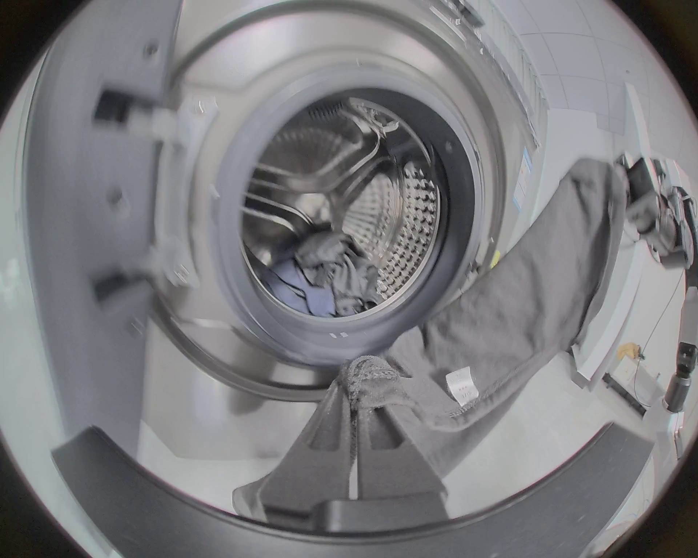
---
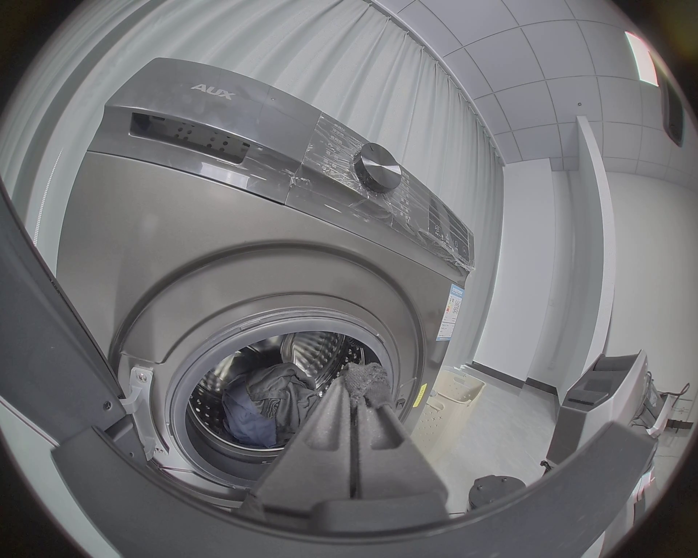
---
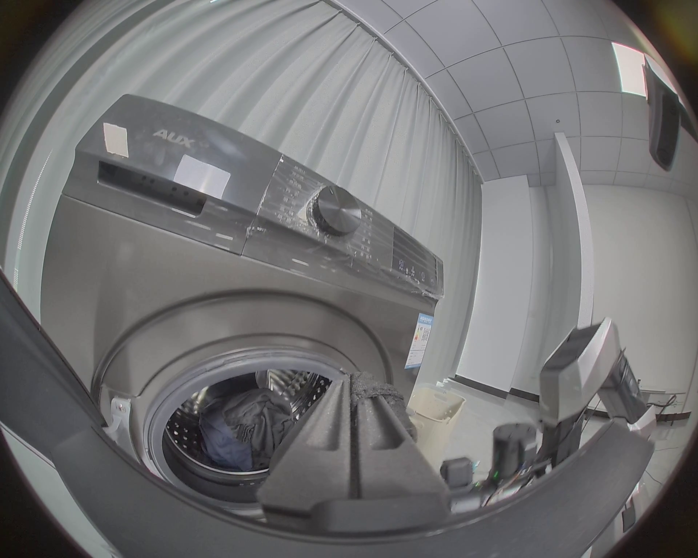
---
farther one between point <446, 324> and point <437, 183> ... Point <446, 324>.
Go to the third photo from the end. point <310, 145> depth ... 0.362 meters.
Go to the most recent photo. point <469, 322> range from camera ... 2.100 meters.
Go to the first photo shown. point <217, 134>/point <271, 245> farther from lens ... Point <271, 245>.
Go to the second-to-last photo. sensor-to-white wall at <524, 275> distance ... 1.735 meters.
